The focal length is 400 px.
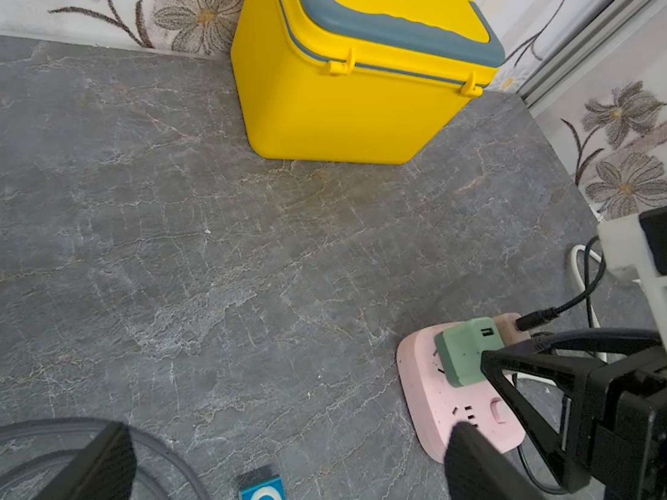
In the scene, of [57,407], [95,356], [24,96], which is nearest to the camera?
[57,407]

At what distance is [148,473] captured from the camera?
24.5 cm

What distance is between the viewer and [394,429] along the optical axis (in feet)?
1.125

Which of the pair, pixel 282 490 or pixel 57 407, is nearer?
pixel 57 407

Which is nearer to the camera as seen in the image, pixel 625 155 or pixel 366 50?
pixel 366 50

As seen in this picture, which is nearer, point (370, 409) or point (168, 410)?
point (168, 410)

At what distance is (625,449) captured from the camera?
0.705 feet

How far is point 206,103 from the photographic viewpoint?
1.267 feet

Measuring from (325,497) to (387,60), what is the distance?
1.001 feet

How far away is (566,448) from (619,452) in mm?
29

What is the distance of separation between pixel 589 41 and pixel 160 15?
677 mm

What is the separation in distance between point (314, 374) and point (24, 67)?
0.345 meters

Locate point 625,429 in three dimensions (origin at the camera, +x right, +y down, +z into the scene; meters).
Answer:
(0.135, 0.078, 0.216)

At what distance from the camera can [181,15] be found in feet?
1.295

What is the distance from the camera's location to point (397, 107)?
37.6 cm

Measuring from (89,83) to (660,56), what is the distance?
0.781m

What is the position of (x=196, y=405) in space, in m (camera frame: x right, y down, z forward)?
(-0.095, 0.099, 0.275)

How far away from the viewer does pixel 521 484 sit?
0.267 ft

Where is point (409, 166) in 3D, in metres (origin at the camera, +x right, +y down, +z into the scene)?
(0.090, -0.096, 0.498)

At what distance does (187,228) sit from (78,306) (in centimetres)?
9.7

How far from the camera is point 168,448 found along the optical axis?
0.256 metres

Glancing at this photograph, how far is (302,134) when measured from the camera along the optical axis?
0.369 meters

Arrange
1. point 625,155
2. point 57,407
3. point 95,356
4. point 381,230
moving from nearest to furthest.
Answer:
1. point 57,407
2. point 95,356
3. point 381,230
4. point 625,155
